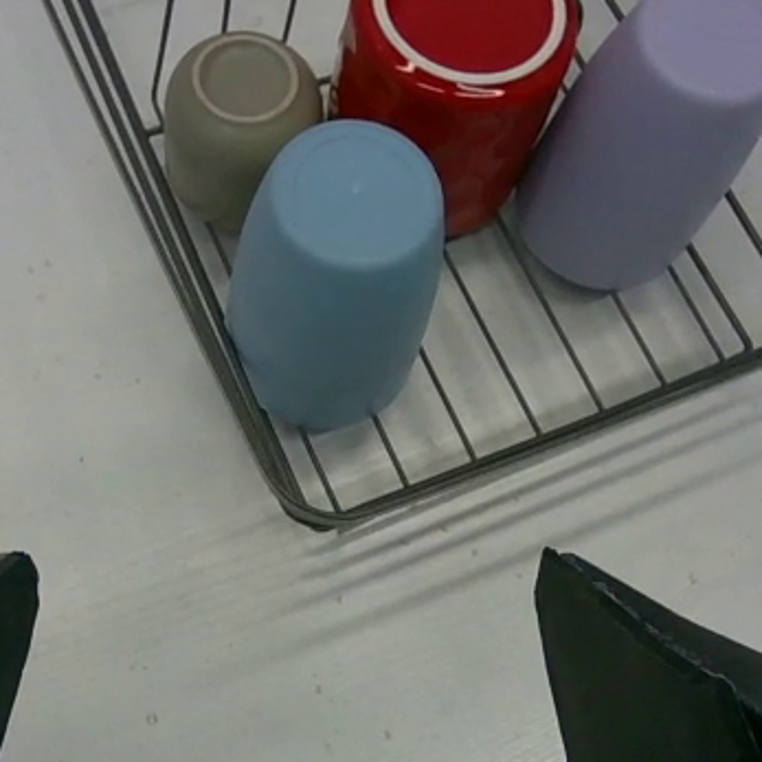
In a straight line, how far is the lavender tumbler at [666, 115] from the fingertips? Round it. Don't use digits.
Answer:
Twenty-three centimetres.
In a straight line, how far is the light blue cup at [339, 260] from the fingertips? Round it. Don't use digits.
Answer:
Thirteen centimetres.
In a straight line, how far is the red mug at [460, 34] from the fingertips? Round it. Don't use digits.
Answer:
Twenty-four centimetres.
